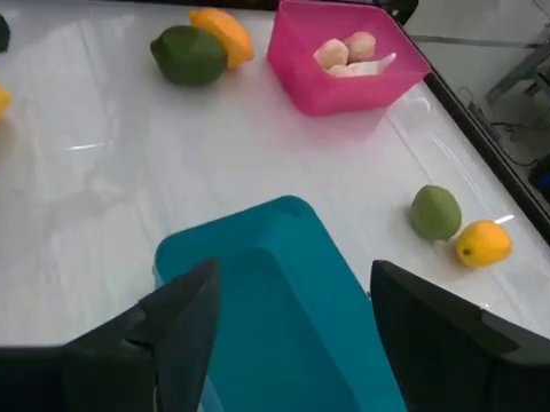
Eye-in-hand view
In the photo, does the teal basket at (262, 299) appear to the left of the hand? yes
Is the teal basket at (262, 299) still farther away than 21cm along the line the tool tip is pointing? no
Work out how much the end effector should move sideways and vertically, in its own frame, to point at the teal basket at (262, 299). left by 1.2cm; down by 12.1cm
